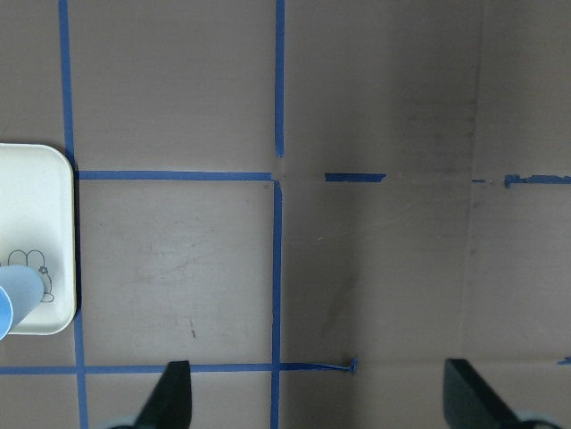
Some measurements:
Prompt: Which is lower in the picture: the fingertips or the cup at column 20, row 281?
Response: In the picture, the fingertips appear lower than the cup at column 20, row 281.

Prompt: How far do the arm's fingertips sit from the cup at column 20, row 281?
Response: Around 41.2cm to the cup at column 20, row 281.

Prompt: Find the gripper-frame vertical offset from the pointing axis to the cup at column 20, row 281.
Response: You'd move 4.2cm down.

